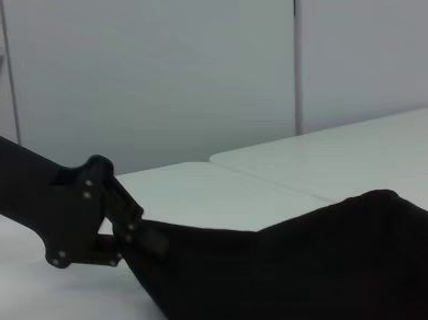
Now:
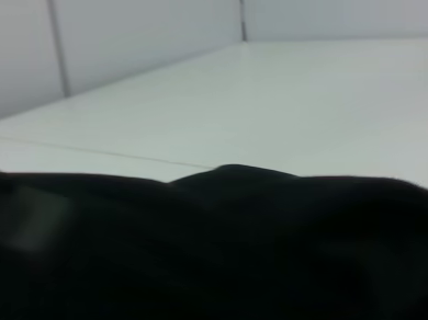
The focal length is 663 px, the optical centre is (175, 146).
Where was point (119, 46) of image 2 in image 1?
[360, 87]
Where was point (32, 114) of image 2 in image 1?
[265, 148]
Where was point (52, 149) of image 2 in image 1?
[289, 191]
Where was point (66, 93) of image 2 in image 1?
[299, 129]
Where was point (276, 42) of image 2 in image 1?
out of view
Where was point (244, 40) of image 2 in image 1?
out of view
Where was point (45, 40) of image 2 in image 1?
[287, 74]
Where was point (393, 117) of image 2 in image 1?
out of view
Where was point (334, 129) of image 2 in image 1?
out of view
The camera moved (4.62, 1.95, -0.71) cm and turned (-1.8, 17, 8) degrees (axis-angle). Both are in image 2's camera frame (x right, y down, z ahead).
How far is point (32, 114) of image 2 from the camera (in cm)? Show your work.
In image 1: (265, 148)
Lens distortion: small
Corrected for the turn = (265, 148) rotated by (1.8, -17, -8) degrees = (65, 128)
Shift in x = 65 - 32 = 33 px
Pixels from centre = 65 - 175 = -110 px
Depth = (focal length · move right - pixels from centre · move ahead) / shift = (663 · 4.62 - (-110) · (-0.71)) / 33 = (3063.06 - 78.1) / 33 = 2984.96 / 33 = 90.5 cm
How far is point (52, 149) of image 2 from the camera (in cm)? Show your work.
In image 1: (289, 191)
Lens distortion: small
Corrected for the turn = (289, 191) rotated by (1.8, -17, -8) degrees = (95, 167)
Shift in x = 95 - 52 = 43 px
Pixels from centre = 95 - 175 = -80 px
Depth = (focal length · move right - pixels from centre · move ahead) / shift = (663 · 4.62 - (-80) · (-0.71)) / 43 = (3063.06 - 56.8) / 43 = 3006.26 / 43 = 69.9 cm
